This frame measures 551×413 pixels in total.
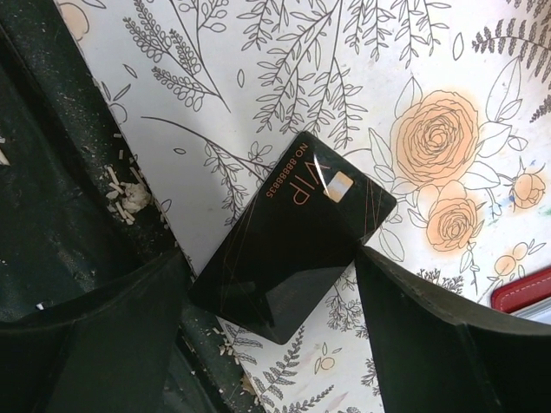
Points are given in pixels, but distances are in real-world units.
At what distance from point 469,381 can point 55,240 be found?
0.14 metres

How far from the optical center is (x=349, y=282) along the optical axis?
0.510 feet

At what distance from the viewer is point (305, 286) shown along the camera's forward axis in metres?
0.15

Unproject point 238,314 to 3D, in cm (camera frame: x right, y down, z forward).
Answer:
(-1.6, 4.8, 14.9)

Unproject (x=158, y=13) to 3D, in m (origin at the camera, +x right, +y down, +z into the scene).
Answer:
(-0.038, -0.062, 0.109)

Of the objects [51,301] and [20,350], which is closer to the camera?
[20,350]

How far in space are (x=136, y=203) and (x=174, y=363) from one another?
77 millimetres

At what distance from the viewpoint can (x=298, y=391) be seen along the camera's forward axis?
17.1 cm

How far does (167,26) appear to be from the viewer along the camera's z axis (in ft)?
0.36

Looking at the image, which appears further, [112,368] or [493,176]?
[493,176]

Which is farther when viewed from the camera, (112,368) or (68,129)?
(68,129)

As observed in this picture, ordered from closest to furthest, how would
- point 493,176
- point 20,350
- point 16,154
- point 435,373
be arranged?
1. point 20,350
2. point 435,373
3. point 16,154
4. point 493,176

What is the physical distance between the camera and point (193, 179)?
12.7 cm

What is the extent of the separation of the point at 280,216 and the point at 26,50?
4.29 inches

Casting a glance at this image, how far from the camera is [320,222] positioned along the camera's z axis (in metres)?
0.14

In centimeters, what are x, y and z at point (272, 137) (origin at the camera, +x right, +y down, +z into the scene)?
(-0.1, -2.6, 12.8)

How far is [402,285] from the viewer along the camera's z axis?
0.10 m

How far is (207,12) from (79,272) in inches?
4.31

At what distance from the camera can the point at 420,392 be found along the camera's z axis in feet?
0.27

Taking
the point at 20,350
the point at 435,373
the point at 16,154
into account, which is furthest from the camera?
the point at 16,154

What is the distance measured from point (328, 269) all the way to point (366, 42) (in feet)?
0.30

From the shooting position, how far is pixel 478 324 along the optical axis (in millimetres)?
66

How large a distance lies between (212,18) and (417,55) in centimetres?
7.7
